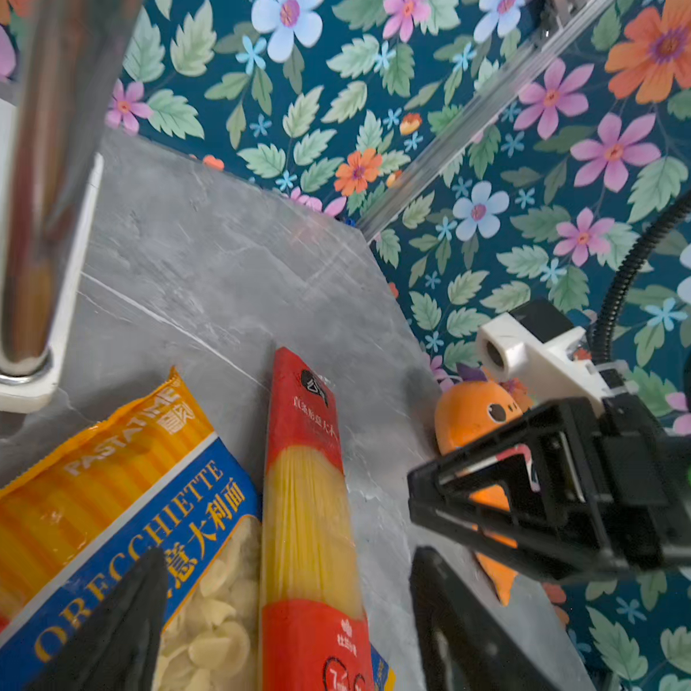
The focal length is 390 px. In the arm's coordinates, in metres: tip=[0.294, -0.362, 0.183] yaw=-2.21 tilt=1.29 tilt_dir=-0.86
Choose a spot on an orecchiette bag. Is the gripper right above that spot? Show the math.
Orecchiette bag: pixel (121, 526)
Spot straight below the gripper: (83, 659)
Error right in the image ~ -0.011 m (as if seen from straight overhead; perspective puts the point's pixel right of the landing spot)
Error up in the image ~ 0.044 m
Image right, in the arm's axes = (cos(yaw), sin(yaw)) = (cos(-2.21), sin(-2.21)) = (-0.597, -0.803)
Image up, in the arm's axes = (-sin(yaw), cos(yaw)) = (0.803, -0.597)
Move = error right * image right + error up * image up = -0.011 * (-0.597, -0.803) + 0.044 * (0.803, -0.597) = (0.042, -0.017) m
Goal = tip + move = (0.294, -0.362) + (0.042, -0.017) = (0.336, -0.379) m
Length of the move = sqrt(0.042**2 + (-0.017)**2) = 0.045 m
Lined up (within 0.02 m)? 0.045 >= 0.02, so no
